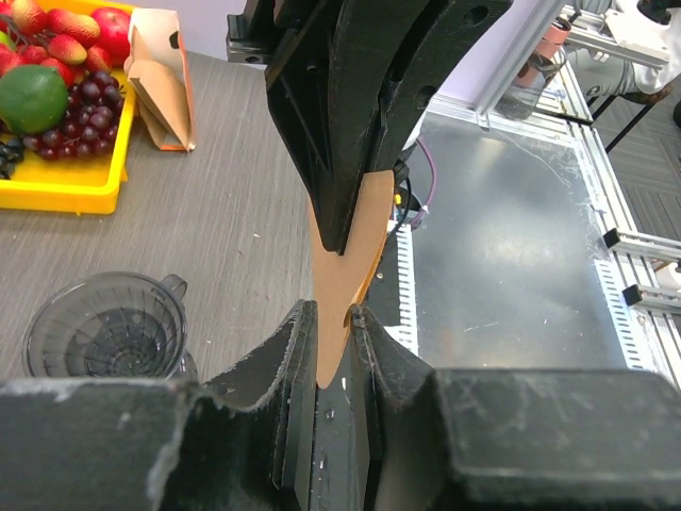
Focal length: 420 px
(1) Depth estimate for point (51, 213), please. (Unit: millimetres)
Solution: 510 mm.
(2) What's the camera's distance to point (545, 55)? (Unit: millimetres)
Solution: 817 mm.
(3) So how far is point (522, 320) from point (51, 213)? (Unit: millimetres)
Solution: 648 mm.
(4) How far off is point (503, 153) from whoever took this picture? (Unit: millimetres)
Solution: 798 mm.
